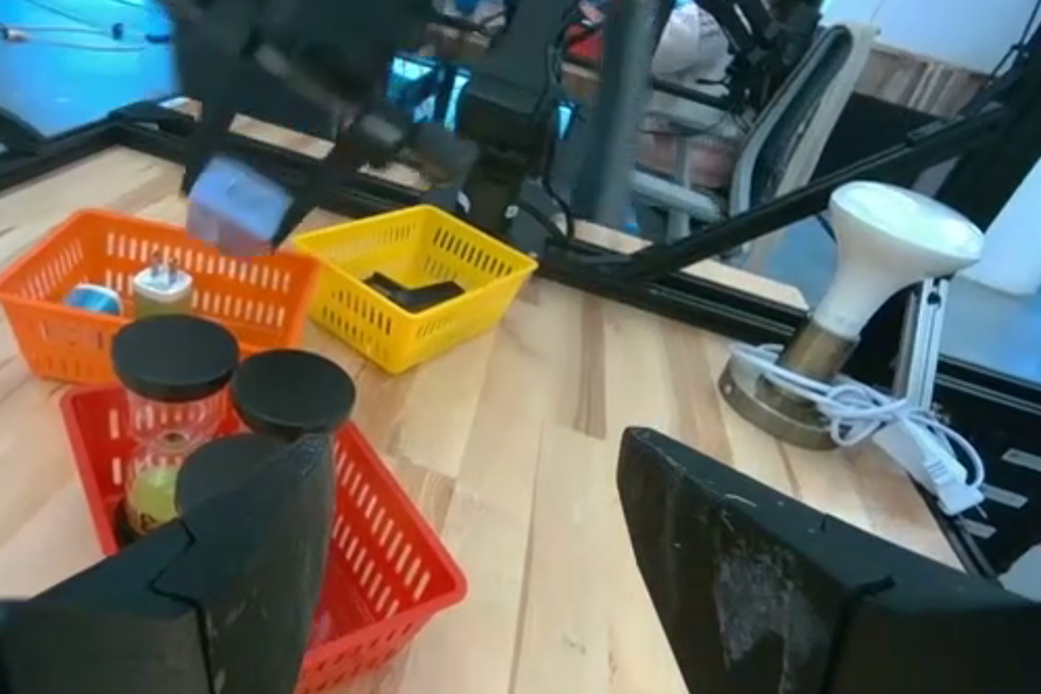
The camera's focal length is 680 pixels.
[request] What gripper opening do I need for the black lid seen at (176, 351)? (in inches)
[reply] 1.7 inches.
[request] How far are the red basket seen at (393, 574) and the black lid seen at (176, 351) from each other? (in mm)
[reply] 124 millimeters.
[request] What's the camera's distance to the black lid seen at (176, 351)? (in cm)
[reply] 25.0 centimeters.
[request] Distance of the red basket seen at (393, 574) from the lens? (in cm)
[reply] 27.7 centimeters.
